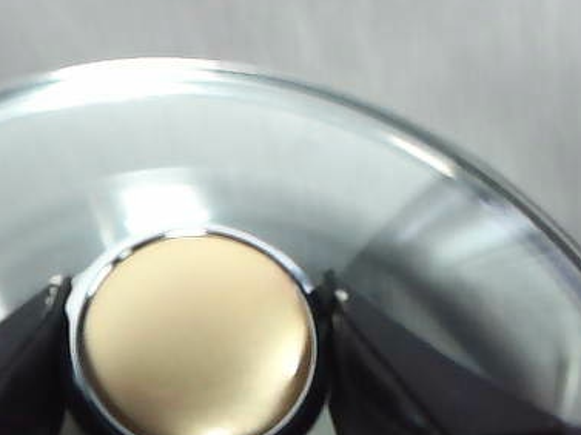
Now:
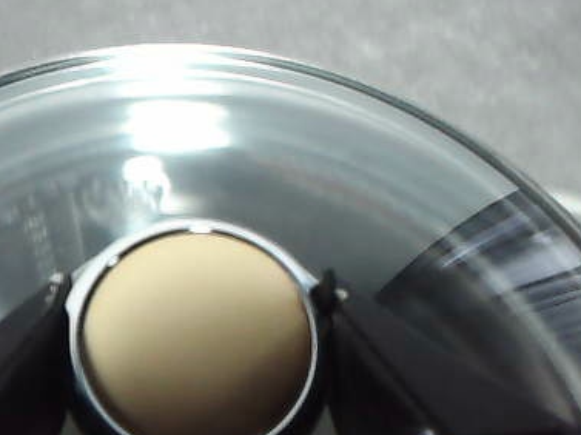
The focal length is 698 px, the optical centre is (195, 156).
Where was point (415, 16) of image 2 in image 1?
[324, 73]
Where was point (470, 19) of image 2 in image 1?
[373, 71]
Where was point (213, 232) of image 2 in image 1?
moved
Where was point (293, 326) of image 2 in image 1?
moved
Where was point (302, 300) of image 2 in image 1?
moved
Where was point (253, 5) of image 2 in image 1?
hidden
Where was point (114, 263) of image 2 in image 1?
moved
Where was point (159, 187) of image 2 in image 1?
hidden
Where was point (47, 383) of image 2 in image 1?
on the gripper
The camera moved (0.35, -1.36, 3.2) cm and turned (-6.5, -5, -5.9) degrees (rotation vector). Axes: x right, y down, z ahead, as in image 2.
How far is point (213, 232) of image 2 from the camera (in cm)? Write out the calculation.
Match in image 1: it moved, so can't triangulate
Estimated depth ≈ 12.7 cm
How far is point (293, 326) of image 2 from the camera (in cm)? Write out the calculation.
Match in image 1: it moved, so can't triangulate
Estimated depth ≈ 11.8 cm
